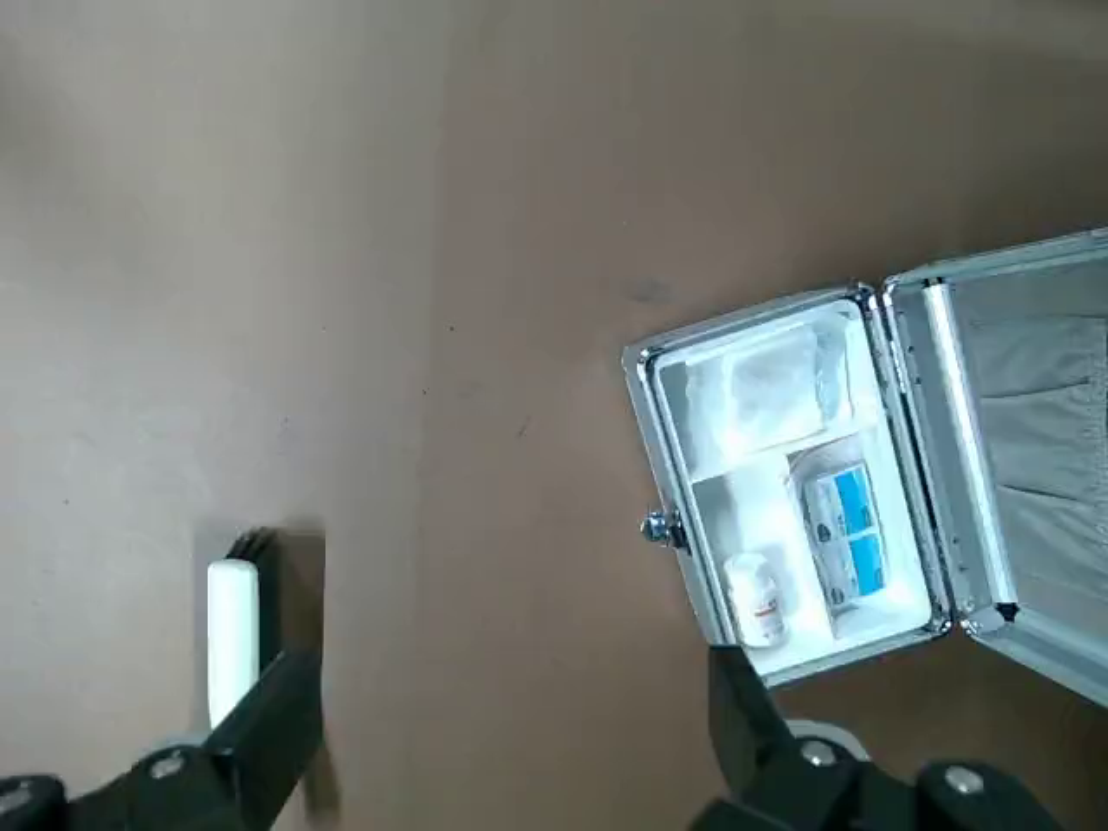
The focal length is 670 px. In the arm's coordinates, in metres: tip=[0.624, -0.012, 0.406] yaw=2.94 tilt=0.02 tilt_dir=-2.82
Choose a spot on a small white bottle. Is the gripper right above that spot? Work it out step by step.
Small white bottle: pixel (752, 587)
Spot straight below the gripper: (538, 433)
Offset right in the picture ≈ 0.147 m
Offset up in the picture ≈ -0.097 m
Picture right, in the arm's axes = (cos(yaw), sin(yaw)) = (cos(2.94), sin(2.94)) = (-0.980, 0.200)
Picture up, in the arm's axes = (-sin(yaw), cos(yaw)) = (-0.200, -0.980)
Move = offset right × picture right + offset up × picture up = 0.147 × (-0.980, 0.200) + (-0.097) × (-0.200, -0.980) = (-0.125, 0.124) m
Target = tip + move = (0.624, -0.012) + (-0.125, 0.124) = (0.499, 0.112) m
Length of the move = √((-0.125)² + 0.124²) = 0.176 m
Lined up (within 0.02 m)? 0.176 ≥ 0.02, so no
